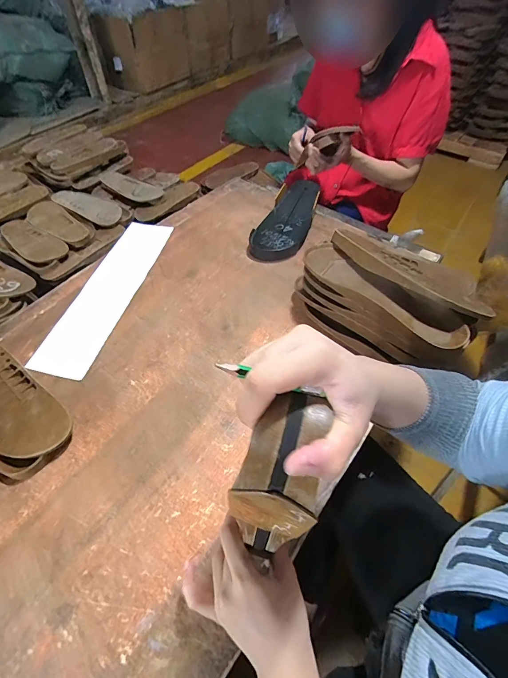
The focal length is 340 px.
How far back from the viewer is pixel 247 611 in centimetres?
29.2

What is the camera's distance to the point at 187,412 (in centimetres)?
49.9

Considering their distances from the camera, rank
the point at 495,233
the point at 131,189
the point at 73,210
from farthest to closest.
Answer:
the point at 131,189 → the point at 73,210 → the point at 495,233

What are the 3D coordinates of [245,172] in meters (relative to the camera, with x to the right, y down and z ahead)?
(-0.036, -0.692, 1.422)

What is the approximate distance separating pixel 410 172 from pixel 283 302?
2.185ft

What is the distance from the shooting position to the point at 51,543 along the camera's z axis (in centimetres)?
40.1

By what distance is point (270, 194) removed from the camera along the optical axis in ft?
2.83

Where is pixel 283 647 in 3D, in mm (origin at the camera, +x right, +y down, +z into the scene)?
(24, 259, 289)

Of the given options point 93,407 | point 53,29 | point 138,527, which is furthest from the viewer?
point 53,29

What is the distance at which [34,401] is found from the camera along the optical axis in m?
0.48

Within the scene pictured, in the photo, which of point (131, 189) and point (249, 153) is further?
point (249, 153)

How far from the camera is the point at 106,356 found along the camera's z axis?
563mm

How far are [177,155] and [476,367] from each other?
213.4cm

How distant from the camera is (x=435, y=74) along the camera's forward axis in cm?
81.3

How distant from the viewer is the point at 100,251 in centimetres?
94.6

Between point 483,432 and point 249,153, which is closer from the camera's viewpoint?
point 483,432

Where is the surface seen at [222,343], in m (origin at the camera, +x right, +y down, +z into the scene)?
(-0.054, 0.007, 0.581)

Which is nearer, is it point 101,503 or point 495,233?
point 101,503

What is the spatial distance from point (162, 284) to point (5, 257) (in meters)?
0.58

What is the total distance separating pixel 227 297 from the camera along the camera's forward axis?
25.29 inches

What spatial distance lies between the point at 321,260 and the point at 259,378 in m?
0.40

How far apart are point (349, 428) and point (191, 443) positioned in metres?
0.32

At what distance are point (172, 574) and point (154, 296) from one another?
1.452 ft
